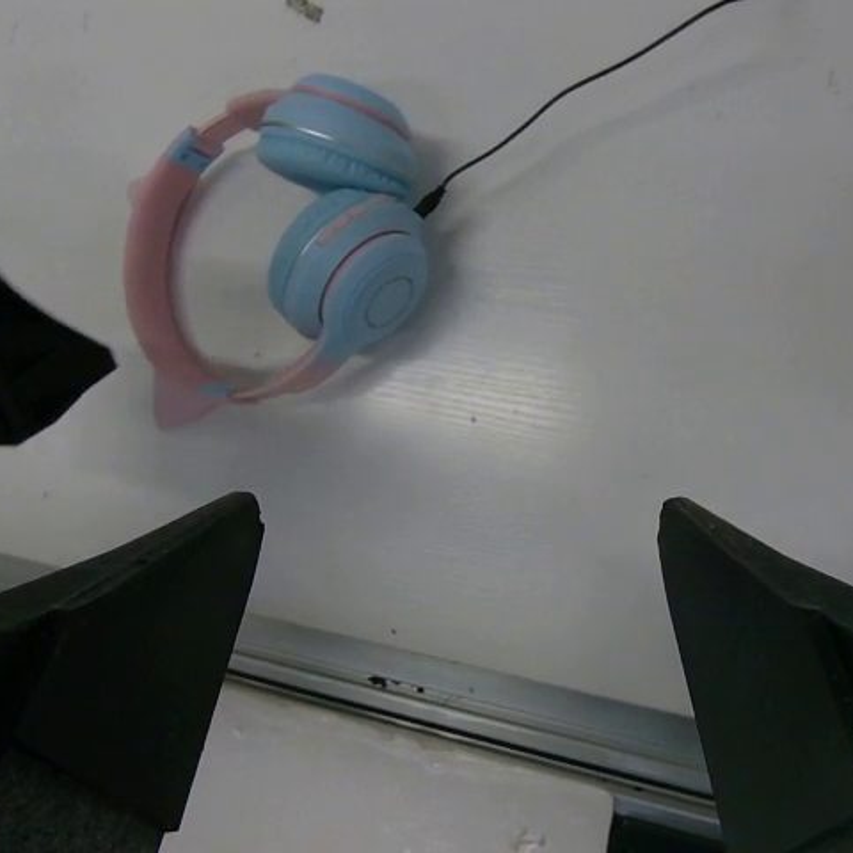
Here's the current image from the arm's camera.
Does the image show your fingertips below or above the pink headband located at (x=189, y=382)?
Below
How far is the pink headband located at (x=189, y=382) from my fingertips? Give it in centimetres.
Approx. 33.9 cm
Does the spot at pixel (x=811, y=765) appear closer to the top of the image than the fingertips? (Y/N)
N
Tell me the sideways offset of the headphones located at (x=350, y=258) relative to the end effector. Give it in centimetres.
Left by 6.1 cm
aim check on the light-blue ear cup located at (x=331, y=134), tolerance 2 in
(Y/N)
N
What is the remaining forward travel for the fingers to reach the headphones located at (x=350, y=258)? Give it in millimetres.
Approx. 200 mm
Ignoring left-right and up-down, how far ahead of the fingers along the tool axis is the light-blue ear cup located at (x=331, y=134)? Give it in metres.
Approx. 0.252 m
